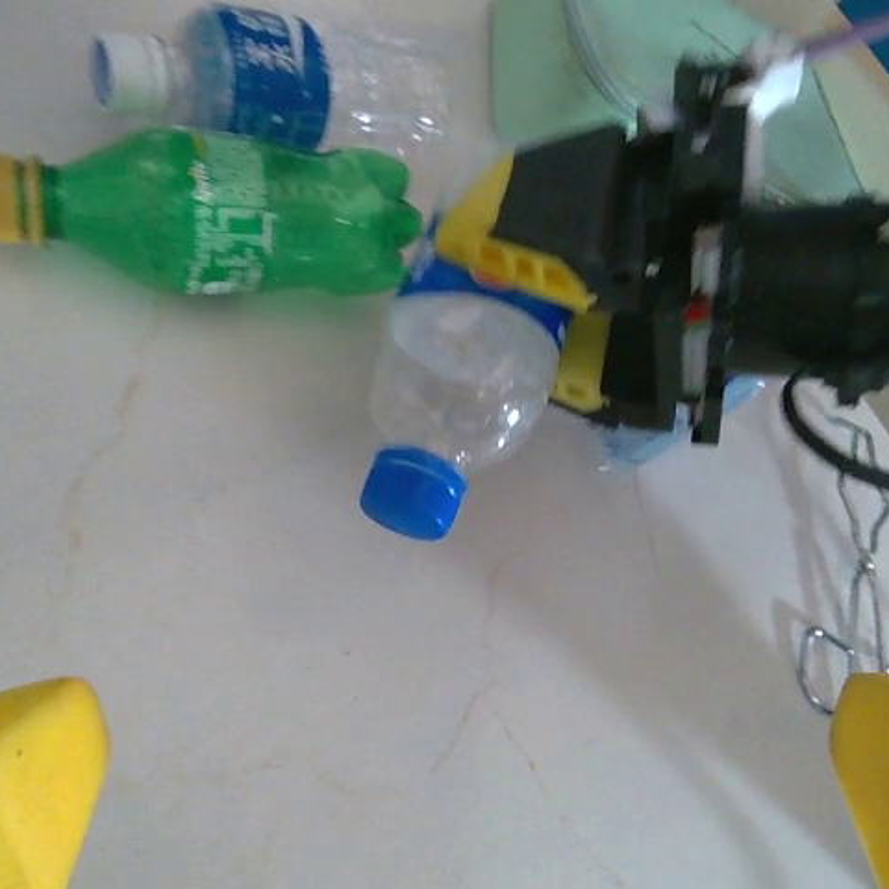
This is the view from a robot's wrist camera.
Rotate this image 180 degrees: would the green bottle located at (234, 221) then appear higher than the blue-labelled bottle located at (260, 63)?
yes
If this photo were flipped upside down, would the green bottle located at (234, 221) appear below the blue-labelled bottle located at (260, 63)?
no
